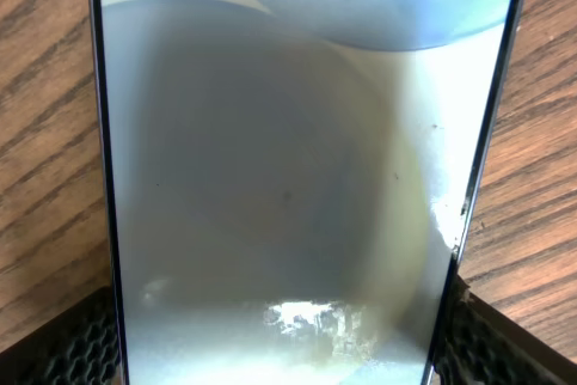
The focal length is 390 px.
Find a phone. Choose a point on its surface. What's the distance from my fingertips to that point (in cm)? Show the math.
Where the fingertips would meet: pixel (259, 308), depth ≈ 9.5 cm
Phone: pixel (301, 68), depth ≈ 7.1 cm
Ahead = object depth - fingertip depth = 7.1 - 9.5 = -2.4 cm
Right of the fingertips ≈ 0.8 cm
Down from the fingertips ≈ -5.2 cm
Straight-line distance = √(ahead² + right² + down²) = √((-2.4)² + 0.8² + (-5.2)²) = 5.8 cm
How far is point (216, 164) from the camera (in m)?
0.08
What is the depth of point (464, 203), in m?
0.08
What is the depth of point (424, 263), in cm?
8.3
